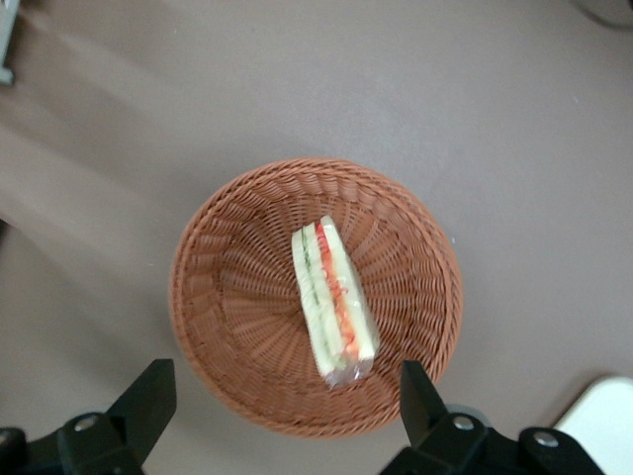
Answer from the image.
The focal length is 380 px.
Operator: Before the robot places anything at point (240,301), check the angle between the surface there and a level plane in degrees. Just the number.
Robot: 1
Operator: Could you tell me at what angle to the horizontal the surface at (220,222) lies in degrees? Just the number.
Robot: 59
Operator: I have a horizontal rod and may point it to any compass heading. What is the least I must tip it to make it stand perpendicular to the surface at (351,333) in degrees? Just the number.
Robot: 52
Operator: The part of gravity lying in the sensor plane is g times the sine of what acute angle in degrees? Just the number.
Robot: 10
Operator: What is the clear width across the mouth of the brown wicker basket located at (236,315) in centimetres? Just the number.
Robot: 27.3
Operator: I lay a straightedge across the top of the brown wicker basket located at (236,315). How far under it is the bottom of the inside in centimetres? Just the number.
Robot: 4.5
